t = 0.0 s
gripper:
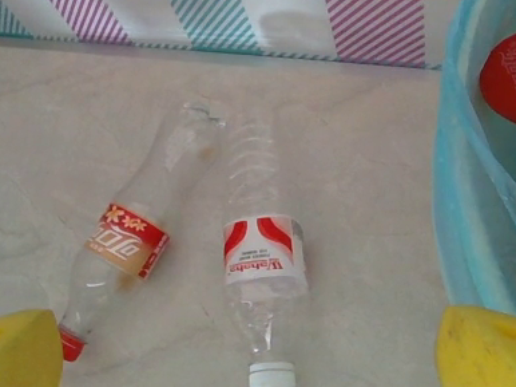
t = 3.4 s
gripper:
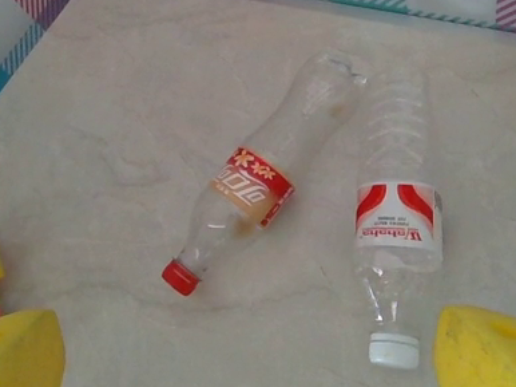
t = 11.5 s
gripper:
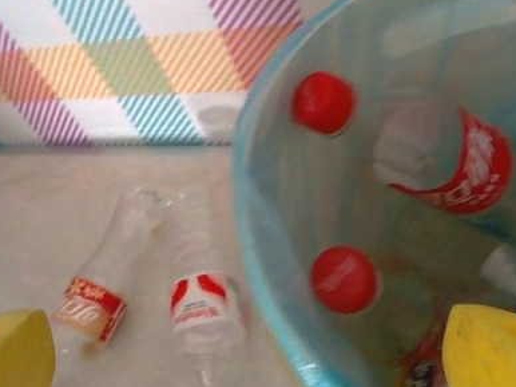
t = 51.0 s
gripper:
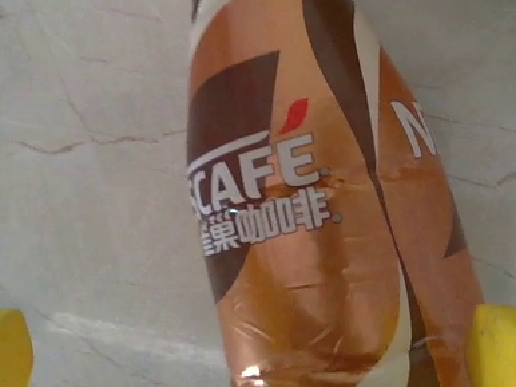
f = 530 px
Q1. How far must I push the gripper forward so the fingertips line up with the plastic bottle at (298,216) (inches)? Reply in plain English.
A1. Looks like 0.6 inches.

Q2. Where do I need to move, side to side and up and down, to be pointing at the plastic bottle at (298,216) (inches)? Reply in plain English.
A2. Adjust 0.4 inches to the right and 0.6 inches up.

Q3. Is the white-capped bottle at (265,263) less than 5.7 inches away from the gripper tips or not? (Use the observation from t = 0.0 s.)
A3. No.

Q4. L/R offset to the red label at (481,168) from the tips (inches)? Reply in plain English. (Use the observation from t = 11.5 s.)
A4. Something like 5.2 inches to the right.

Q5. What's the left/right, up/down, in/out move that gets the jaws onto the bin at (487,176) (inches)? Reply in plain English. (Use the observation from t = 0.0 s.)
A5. You'd move 2.2 inches to the right, 0.4 inches up and 1.5 inches forward.

